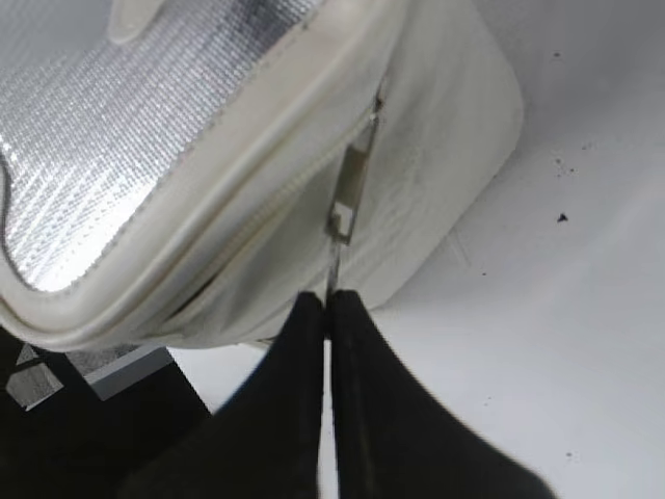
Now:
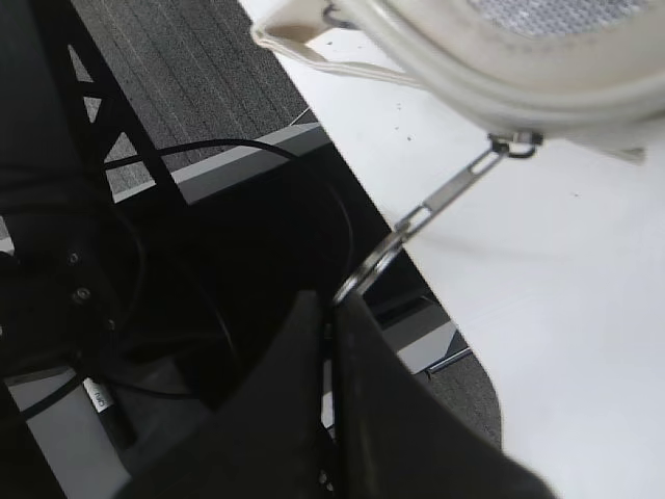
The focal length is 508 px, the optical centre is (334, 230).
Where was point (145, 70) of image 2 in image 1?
hidden
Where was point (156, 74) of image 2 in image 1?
hidden
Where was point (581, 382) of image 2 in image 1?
out of view
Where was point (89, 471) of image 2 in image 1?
out of view
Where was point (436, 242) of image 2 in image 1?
hidden
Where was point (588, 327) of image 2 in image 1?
out of view
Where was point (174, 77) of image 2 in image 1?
hidden
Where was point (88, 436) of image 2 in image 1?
out of view
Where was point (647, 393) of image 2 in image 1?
out of view
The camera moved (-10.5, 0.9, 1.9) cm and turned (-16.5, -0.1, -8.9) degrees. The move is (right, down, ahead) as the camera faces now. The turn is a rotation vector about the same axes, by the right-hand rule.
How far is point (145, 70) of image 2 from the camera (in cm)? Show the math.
In image 1: hidden, so can't triangulate
Depth by eye ≈ 156.6 cm
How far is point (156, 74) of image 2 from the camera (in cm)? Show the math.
In image 1: hidden, so can't triangulate
Depth by eye ≈ 154.5 cm
